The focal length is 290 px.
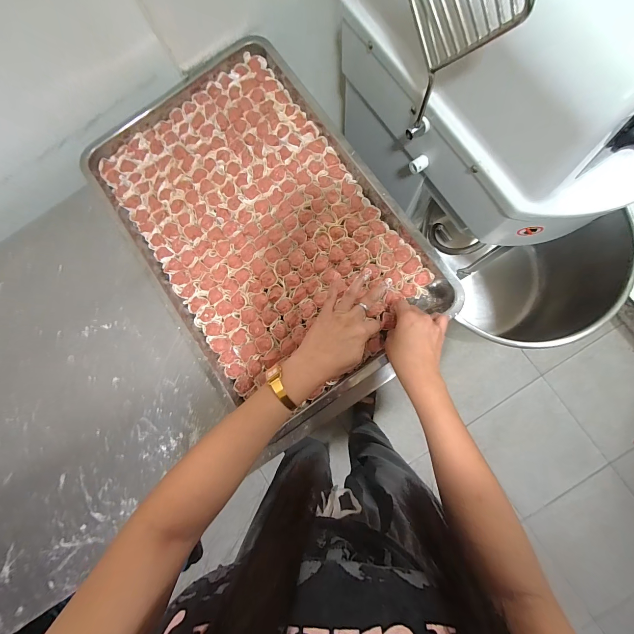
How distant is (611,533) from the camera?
1.099 metres

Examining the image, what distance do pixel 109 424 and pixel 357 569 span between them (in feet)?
1.572

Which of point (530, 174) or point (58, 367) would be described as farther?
point (58, 367)

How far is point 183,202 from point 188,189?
0.024 metres

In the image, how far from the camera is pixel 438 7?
1.037ft

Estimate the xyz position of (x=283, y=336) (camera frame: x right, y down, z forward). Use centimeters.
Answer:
(-5.2, 3.1, 45.8)

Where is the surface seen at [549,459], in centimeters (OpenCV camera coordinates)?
(92.4, 56.7, 115.9)

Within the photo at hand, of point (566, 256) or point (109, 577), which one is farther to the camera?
point (566, 256)

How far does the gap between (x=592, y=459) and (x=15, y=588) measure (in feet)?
5.642

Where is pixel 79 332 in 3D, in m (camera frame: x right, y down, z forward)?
(-0.419, 0.027, 0.515)

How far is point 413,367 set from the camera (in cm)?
35.1

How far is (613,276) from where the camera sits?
71.0 cm

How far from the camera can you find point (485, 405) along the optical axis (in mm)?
1184

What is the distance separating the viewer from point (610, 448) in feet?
3.704

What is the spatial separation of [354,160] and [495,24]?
22.3cm

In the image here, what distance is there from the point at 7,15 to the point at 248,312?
21.90 inches

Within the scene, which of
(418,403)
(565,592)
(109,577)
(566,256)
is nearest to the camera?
(109,577)

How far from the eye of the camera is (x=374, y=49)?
464mm

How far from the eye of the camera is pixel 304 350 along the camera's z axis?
0.357m

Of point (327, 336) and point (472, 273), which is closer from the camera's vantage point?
point (327, 336)

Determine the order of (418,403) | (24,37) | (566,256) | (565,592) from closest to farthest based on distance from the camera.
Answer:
(418,403), (24,37), (566,256), (565,592)

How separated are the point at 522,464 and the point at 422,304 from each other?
111.3 centimetres

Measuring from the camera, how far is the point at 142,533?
0.811ft
